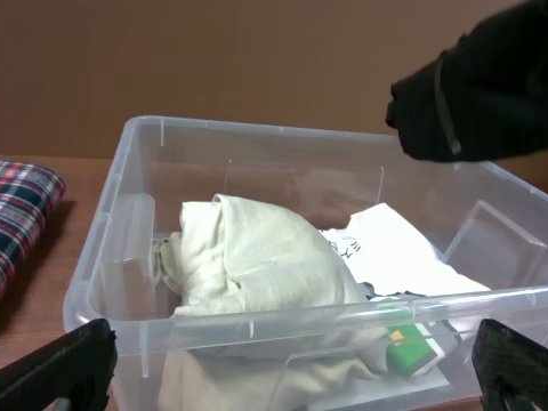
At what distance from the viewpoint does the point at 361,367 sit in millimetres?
215

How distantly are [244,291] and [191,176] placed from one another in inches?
7.79

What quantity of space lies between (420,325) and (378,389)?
0.204 feet

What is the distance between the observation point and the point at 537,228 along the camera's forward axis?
34.4cm

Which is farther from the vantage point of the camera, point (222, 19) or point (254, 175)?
point (222, 19)

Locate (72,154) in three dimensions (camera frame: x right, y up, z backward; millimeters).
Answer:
(-304, 77, -579)

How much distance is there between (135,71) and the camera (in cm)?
53.0

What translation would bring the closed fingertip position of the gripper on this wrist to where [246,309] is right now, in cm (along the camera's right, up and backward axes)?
(-2.1, -2.7, -12.3)

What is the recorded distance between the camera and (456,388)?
266 millimetres

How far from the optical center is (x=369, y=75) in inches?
23.50

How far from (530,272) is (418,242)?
10.9 centimetres

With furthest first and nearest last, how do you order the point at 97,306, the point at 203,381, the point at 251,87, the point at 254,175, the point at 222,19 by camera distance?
the point at 251,87 > the point at 222,19 > the point at 254,175 > the point at 203,381 > the point at 97,306

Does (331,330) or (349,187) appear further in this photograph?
(349,187)

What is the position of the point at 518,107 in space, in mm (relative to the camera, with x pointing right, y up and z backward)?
(129, 51, -185)

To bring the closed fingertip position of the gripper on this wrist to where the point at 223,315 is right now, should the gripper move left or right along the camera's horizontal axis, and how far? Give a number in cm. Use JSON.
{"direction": "left", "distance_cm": 2.7}

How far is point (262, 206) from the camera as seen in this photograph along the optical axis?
366 millimetres

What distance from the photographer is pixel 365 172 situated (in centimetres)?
45.0

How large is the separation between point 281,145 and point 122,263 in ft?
0.756

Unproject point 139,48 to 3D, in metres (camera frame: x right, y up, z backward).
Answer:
(-0.182, 0.214, -0.515)

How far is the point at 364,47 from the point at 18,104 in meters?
0.505

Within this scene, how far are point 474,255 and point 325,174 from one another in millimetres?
197

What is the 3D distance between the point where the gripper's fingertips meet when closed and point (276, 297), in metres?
0.140

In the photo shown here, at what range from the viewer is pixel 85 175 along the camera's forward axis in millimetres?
538

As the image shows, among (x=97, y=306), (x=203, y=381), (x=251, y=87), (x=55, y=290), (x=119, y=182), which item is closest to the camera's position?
(x=97, y=306)

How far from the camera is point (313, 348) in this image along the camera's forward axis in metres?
0.192

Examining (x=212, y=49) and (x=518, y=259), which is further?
(x=212, y=49)

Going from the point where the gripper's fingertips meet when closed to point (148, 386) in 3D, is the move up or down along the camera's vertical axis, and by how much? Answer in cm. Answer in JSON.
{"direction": "down", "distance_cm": 4.9}
